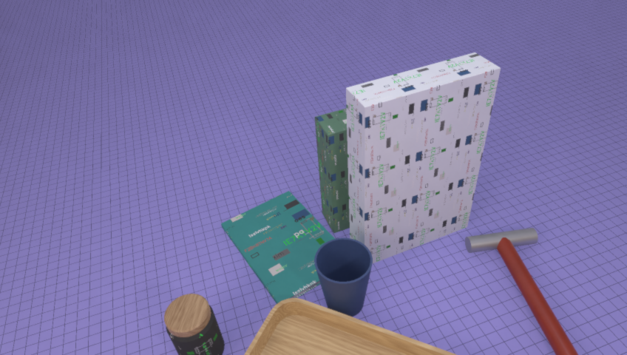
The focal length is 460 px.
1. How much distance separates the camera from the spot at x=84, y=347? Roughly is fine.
about 68 cm
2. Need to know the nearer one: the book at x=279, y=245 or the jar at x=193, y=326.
the jar
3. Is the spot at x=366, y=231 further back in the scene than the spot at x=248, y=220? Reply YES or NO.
NO
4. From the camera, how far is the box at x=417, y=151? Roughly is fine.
about 64 cm
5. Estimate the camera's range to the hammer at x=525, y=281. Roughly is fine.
about 68 cm
